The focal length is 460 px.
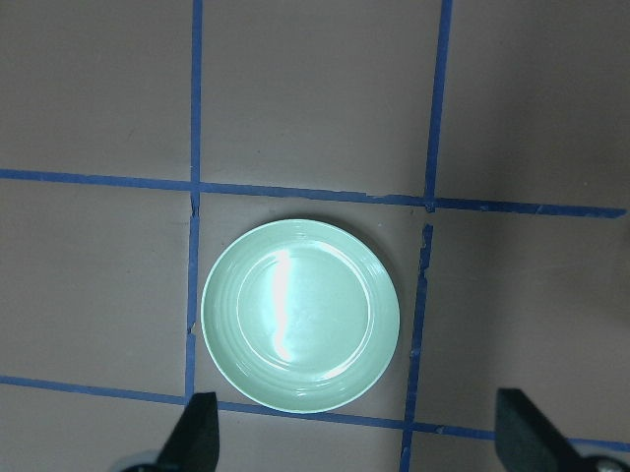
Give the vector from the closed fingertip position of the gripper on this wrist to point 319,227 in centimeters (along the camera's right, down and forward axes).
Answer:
(-1.1, -6.8, 30.4)

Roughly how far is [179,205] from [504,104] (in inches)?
13.55

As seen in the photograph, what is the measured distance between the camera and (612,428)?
1.563 ft

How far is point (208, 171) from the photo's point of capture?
1.571ft

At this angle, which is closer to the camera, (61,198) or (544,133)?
(544,133)

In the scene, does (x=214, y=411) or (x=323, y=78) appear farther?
(x=323, y=78)

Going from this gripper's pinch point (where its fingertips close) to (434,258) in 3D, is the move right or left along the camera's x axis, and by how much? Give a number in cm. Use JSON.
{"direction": "right", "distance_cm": 10.8}

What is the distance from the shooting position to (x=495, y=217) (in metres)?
0.458

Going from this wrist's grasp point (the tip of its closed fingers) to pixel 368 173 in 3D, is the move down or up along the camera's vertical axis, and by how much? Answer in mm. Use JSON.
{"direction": "up", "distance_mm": 123}

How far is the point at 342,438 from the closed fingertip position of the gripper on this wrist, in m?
0.383

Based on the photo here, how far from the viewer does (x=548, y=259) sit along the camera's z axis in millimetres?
458

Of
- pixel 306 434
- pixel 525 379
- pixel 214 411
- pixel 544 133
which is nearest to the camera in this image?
pixel 214 411

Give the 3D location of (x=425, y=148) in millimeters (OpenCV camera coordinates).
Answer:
(108, -89, 455)

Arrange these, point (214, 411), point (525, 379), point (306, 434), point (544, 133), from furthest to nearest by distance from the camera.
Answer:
point (306, 434)
point (525, 379)
point (544, 133)
point (214, 411)

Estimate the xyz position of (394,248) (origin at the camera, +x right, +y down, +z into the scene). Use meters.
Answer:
(0.079, 0.011, 0.471)

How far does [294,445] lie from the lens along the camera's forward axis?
0.513 m

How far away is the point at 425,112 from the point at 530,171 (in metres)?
0.118

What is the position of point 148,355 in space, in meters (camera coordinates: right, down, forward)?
(-0.191, 0.133, 0.514)

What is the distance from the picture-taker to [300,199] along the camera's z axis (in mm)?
474

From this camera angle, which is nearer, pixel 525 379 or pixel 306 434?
pixel 525 379

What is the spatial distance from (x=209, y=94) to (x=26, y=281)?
0.298 metres

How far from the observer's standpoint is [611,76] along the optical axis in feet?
1.411

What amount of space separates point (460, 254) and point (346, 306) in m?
0.129

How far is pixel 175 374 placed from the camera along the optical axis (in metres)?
0.514

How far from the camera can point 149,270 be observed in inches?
19.69

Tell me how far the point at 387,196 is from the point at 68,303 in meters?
0.374

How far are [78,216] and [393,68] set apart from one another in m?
0.369
